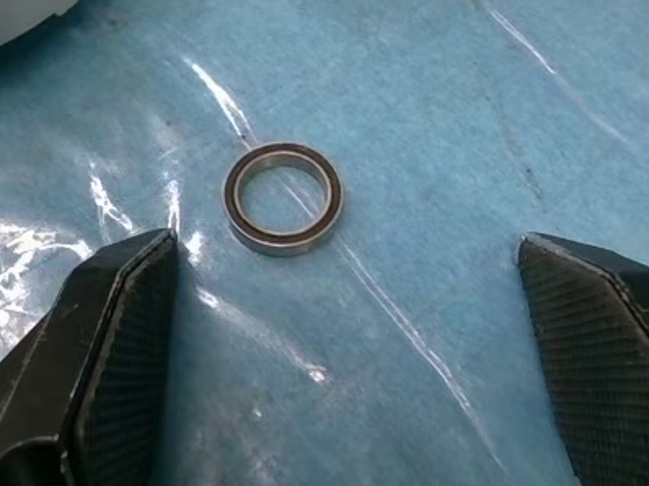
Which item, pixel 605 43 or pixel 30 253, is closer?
pixel 30 253

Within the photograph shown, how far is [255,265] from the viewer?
107 millimetres

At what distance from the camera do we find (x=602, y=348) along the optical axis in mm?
82

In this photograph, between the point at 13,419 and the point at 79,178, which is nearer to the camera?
the point at 13,419

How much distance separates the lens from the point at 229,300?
0.10m

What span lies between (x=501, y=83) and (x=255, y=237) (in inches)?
2.36

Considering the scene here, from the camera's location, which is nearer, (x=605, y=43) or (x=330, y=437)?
(x=330, y=437)

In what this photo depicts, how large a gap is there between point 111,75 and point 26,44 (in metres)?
0.02

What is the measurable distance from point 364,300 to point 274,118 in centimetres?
3.8

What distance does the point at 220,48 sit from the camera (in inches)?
4.95

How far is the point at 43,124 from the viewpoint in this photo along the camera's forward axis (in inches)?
4.52

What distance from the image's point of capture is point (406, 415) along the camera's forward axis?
98mm

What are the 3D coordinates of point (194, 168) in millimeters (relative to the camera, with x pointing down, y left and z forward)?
(-13, 23, 113)

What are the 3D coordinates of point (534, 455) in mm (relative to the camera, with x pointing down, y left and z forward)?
(30, -30, 96)

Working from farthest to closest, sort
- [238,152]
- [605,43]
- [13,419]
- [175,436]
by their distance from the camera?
[605,43]
[238,152]
[175,436]
[13,419]

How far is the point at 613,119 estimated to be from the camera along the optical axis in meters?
0.13

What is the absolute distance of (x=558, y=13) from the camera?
0.14 meters

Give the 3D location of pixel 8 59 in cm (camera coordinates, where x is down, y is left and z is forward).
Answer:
(-3.6, 6.2, 11.9)

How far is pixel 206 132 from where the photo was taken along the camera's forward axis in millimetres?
117

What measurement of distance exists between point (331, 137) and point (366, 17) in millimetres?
32

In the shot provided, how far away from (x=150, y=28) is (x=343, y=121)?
0.146 ft

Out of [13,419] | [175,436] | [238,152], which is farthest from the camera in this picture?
[238,152]
